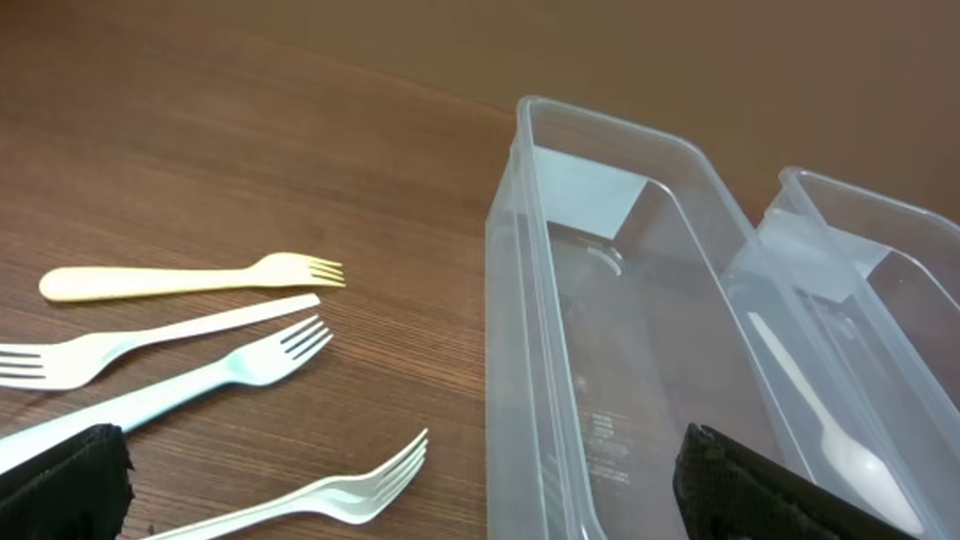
Is the white fork at pixel x=260, y=362 beyond where the jaws end up after a 40 centimeters advance along their pointing direction?
[1] Yes
[2] No
Answer: [2] No
Say whether the arm needs to shift left or right to align with the white fork at pixel x=260, y=362.
[1] right
[2] left
Answer: [2] left
Teleop check — nudging the hand 6 centimeters forward, would it still be short of the white spoon?
[1] No
[2] Yes
Answer: [2] Yes
